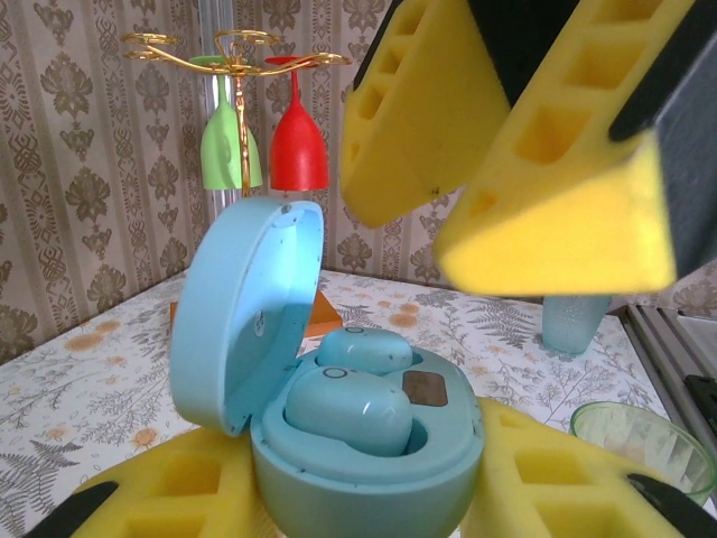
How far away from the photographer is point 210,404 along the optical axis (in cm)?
6.0

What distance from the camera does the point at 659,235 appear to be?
64 millimetres

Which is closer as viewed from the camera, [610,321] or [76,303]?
[76,303]

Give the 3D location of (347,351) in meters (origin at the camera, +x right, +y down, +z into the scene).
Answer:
(-0.003, 0.017, 0.091)

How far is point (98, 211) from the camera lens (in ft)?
1.95

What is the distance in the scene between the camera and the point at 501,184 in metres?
0.07

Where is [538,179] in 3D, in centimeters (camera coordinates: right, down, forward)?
(2.7, -1.4, 6.7)

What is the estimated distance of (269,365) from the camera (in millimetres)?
84

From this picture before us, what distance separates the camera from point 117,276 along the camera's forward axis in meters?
0.64

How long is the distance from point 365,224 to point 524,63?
0.06 m

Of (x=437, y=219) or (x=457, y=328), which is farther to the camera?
(x=437, y=219)

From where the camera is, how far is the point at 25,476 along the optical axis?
34.8 centimetres

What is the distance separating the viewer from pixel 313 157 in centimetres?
59.2

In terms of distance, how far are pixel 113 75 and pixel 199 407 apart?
2.209ft

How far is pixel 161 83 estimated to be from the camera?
2.197 ft

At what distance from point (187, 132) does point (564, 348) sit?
67.3cm

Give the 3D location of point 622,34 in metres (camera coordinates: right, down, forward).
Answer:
(0.039, -0.035, 0.064)

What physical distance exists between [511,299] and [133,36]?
0.60 m

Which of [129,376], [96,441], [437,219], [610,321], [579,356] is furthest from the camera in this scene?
[437,219]

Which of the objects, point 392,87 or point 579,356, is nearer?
point 392,87

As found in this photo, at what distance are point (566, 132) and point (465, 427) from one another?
50mm

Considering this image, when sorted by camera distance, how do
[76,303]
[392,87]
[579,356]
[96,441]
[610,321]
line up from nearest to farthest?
1. [392,87]
2. [96,441]
3. [579,356]
4. [76,303]
5. [610,321]

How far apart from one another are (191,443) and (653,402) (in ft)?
1.76
